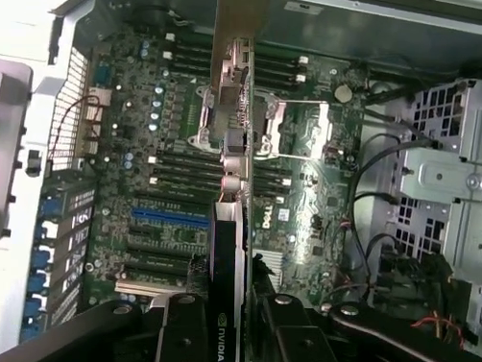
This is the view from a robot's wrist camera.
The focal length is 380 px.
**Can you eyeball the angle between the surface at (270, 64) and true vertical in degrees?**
88

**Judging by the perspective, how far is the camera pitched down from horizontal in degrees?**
82

